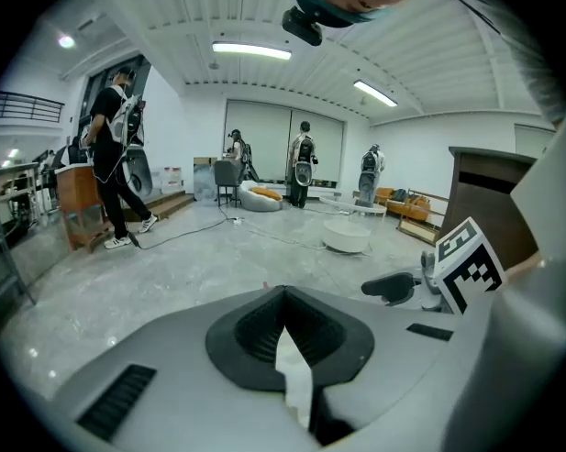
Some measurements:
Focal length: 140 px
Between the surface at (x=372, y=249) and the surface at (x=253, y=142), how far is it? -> Roughly 11.5 feet.
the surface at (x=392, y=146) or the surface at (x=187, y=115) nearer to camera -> It's the surface at (x=187, y=115).
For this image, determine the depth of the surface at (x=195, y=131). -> Its depth is about 8.6 feet.
